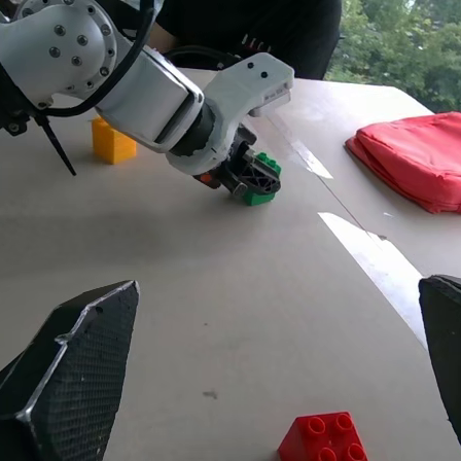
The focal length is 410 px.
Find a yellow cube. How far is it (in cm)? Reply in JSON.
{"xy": [112, 146], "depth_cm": 40.4}
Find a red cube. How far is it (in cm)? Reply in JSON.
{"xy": [320, 452], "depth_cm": 19.5}
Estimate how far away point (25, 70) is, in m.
0.237
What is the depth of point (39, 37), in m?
0.232
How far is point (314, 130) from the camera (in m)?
0.594
